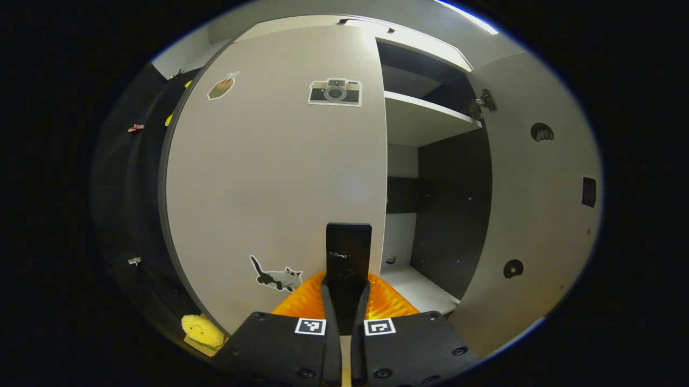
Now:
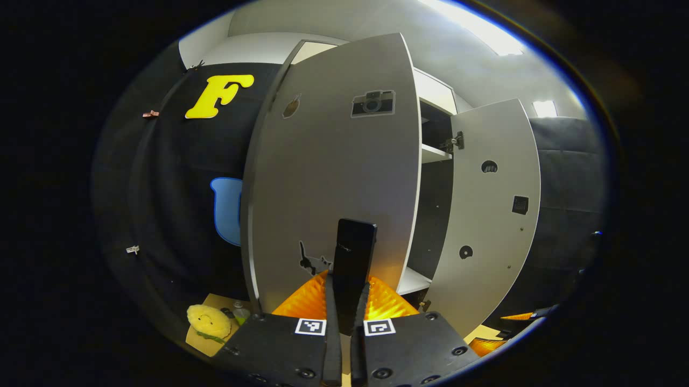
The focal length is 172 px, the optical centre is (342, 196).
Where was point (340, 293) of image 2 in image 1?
on the gripper
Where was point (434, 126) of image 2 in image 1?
[449, 88]
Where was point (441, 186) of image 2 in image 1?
[473, 169]
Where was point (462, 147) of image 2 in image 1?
[494, 108]
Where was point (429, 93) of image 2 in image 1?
[430, 47]
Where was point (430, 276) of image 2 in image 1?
[459, 295]
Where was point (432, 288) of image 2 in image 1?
[461, 310]
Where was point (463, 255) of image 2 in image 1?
[509, 272]
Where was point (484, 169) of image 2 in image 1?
[536, 135]
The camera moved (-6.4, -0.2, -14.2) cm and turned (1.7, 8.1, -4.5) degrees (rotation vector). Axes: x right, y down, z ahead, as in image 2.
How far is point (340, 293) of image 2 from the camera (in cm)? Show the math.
Same point in image 1: it moves with the camera, so can't triangulate
Estimated depth ≈ 11.8 cm
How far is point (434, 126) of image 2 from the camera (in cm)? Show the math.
Same point in image 1: (449, 88)
Lens distortion: too large to triangulate
Estimated depth ≈ 46.7 cm
